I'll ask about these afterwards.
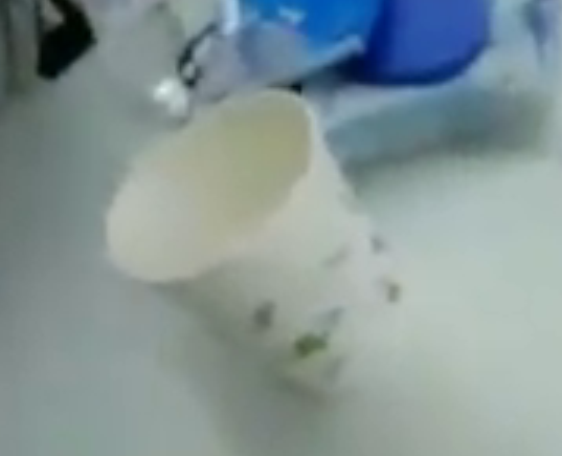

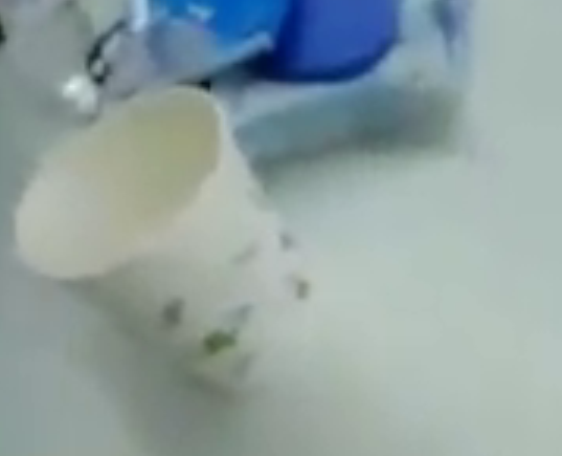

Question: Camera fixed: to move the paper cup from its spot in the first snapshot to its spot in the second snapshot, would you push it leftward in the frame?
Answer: Yes.

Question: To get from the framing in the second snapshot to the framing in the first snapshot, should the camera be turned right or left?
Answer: Left.

